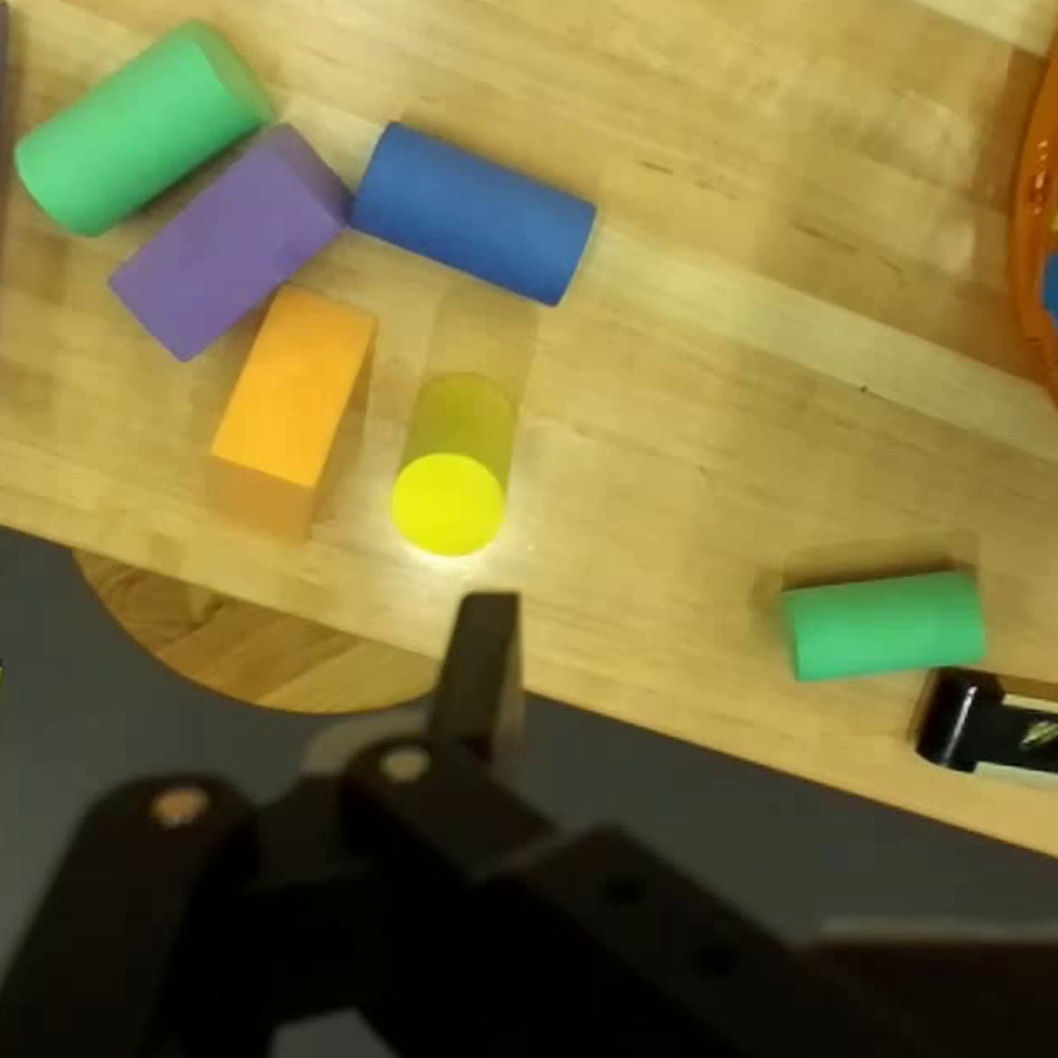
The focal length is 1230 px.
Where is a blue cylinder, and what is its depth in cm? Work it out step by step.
Pixel: (472, 214)
Endpoints: (364, 170), (580, 257)
Size in pixels = √((580 - 364)² + (257 - 170)²) = 233 px
Actual size ≈ 7.3 cm
Distance from the camera = focal length · actual size / size in pixels = 1230 · 7.3 / 233 = 38.5 cm
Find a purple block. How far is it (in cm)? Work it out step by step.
Pixel: (231, 243)
Endpoints: (141, 325), (321, 161)
Size in pixels = √((321 - 141)² + (325 - 161)²) = 244 px
Actual size ≈ 8.1 cm
Distance from the camera = focal length · actual size / size in pixels = 1230 · 8.1 / 244 = 40.8 cm
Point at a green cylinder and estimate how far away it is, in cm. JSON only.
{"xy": [885, 624], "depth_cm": 47.2}
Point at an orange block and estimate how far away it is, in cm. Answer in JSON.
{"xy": [291, 390], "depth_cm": 42.7}
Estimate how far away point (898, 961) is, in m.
0.093
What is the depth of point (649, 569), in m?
0.495
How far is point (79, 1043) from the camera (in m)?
0.080
